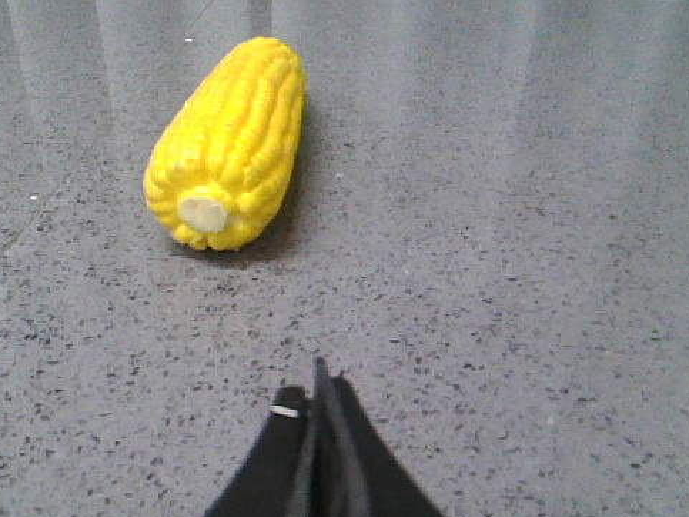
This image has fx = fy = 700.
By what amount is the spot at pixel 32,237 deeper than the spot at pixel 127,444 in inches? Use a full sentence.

Relative to the spot at pixel 127,444, the spot at pixel 32,237 is further back by 3.1 inches.

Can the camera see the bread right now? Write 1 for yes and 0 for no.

0

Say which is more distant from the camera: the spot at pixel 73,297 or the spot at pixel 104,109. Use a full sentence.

Of the spot at pixel 73,297 and the spot at pixel 104,109, the camera is farther from the spot at pixel 104,109.

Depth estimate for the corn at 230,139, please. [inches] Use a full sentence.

The camera sees the corn at 230,139 at a depth of 9.6 inches.

